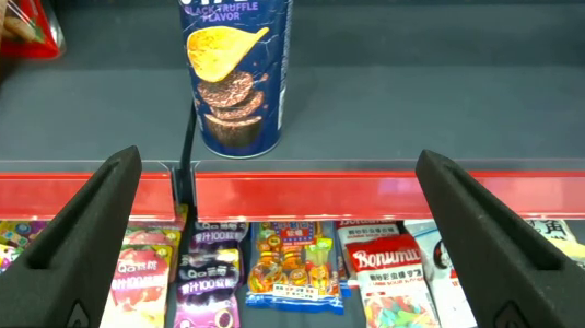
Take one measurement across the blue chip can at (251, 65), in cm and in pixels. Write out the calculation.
True size ≈ 6.5 cm
Endpoints: (188, 65), (287, 65)
Apparent size = 287 − 188 = 99 px
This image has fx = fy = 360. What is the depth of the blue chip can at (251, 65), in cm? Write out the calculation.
Distance from the camera = focal length × true size ÷ apparent size = 360 × 6.5 ÷ 99 = 23.6 cm
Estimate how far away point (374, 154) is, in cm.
27.7
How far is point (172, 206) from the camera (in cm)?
28.3
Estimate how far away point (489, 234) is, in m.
0.083
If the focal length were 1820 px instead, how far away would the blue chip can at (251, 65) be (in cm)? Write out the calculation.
Distance from the camera = focal length × true size ÷ apparent size = 1820 × 6.5 ÷ 99 = 119.5 cm
